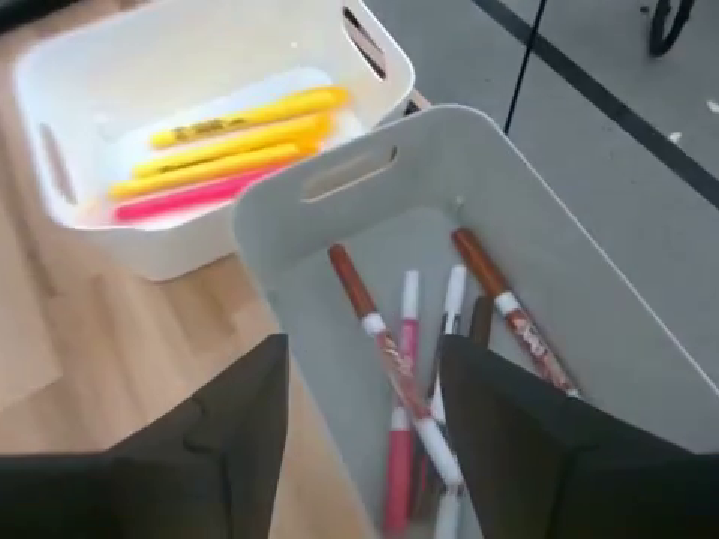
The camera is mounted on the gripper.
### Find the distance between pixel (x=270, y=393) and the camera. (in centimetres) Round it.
I'd say 8 centimetres.

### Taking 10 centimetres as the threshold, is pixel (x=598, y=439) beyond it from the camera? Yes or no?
no

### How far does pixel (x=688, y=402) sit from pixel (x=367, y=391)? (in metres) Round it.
I'd say 0.14 metres.

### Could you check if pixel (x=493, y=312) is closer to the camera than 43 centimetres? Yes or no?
yes

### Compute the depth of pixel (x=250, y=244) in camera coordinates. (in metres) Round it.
0.24 metres from the camera.

